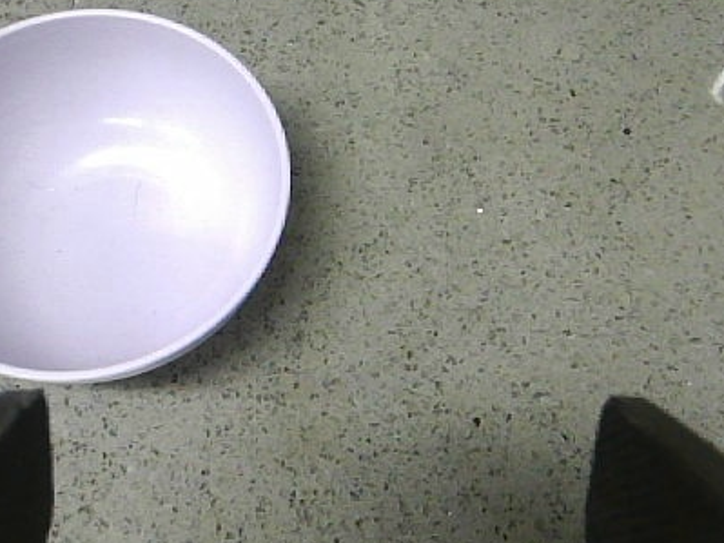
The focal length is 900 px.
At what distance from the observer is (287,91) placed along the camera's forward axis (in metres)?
0.370

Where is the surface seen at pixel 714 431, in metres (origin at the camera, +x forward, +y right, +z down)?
(0.330, 0.125, 0.057)

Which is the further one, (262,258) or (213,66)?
(213,66)

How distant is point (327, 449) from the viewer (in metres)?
0.318

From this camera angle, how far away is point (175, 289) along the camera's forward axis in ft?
1.049

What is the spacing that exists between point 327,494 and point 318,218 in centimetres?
10.4

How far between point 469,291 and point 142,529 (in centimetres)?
14.5

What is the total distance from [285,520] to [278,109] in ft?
0.531

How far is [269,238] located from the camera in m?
0.290

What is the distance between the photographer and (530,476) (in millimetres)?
320

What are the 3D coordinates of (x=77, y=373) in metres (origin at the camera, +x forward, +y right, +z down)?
(0.264, -0.084, 0.030)

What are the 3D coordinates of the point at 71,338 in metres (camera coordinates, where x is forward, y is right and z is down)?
(0.306, -0.100, 0.023)

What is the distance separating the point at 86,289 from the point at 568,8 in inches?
9.44

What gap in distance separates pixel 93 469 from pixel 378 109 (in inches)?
7.03

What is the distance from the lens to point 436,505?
0.314 meters

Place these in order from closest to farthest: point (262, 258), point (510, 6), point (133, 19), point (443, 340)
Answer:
1. point (262, 258)
2. point (133, 19)
3. point (443, 340)
4. point (510, 6)

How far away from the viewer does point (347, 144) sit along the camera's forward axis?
36.3 cm

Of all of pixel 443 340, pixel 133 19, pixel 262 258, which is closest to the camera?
pixel 262 258

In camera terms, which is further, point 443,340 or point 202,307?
point 443,340

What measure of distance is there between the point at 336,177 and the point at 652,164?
0.129 meters

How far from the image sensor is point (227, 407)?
320mm

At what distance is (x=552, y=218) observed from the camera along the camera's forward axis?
0.357 metres

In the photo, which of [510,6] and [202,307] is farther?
[510,6]
